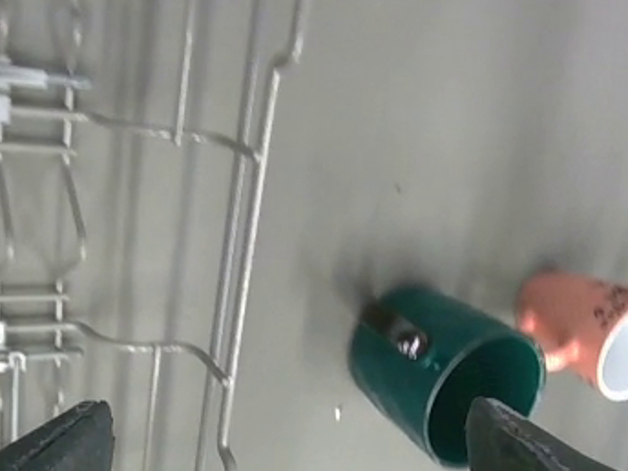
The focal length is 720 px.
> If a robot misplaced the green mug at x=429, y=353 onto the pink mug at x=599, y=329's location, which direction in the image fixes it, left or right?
left
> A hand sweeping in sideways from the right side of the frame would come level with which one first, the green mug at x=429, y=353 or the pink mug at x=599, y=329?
the pink mug
